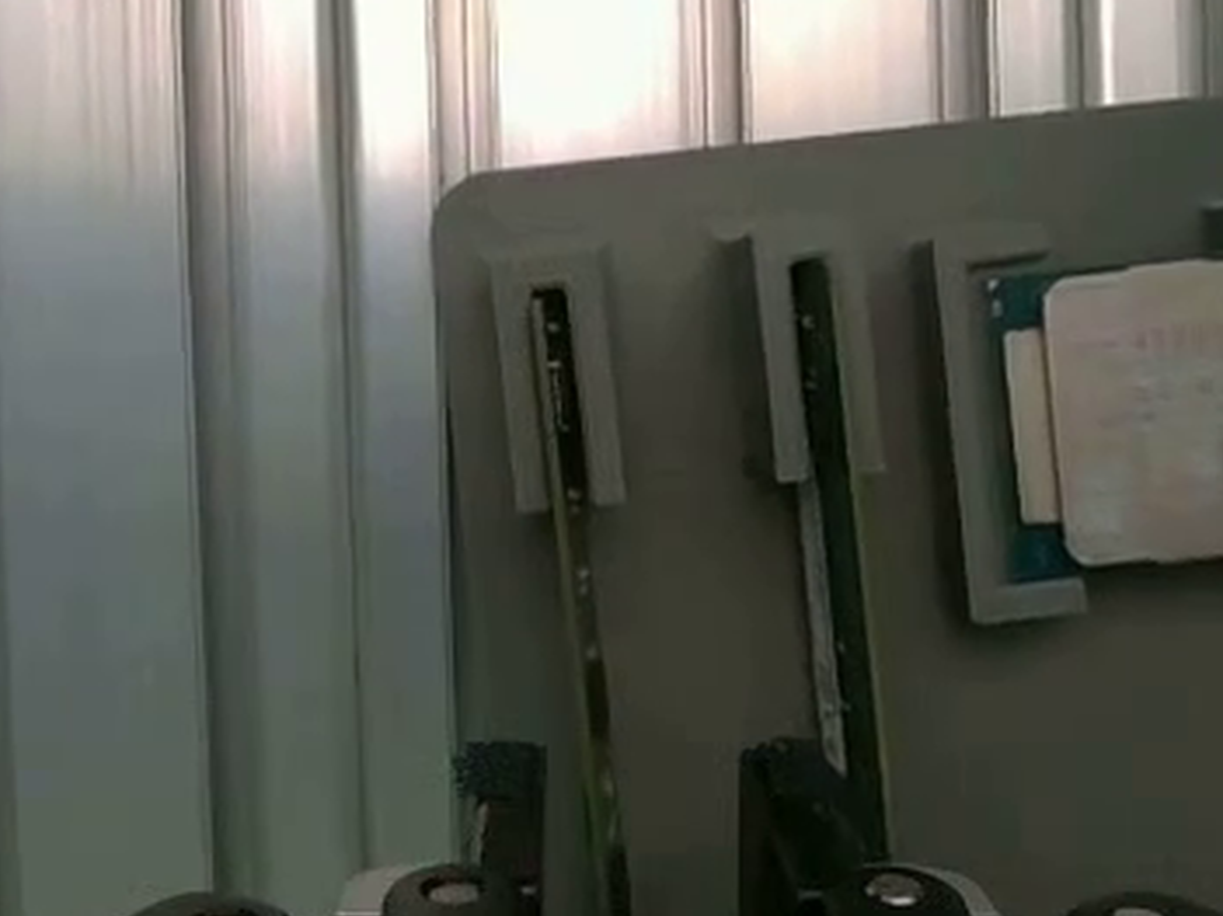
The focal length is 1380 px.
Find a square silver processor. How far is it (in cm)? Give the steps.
Location: (1175, 430)
Endpoints: (1161, 267), (1184, 558)
Size in the image = √((1184 - 1161)² + (558 - 267)²) = 292 px
Real size ≈ 4.2 cm
Distance from the camera = focal length × real size / size in the image = 1380 × 4.2 / 292 = 19.8 cm
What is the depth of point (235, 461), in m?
0.21
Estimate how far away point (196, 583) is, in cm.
21.3
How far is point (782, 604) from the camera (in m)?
0.21
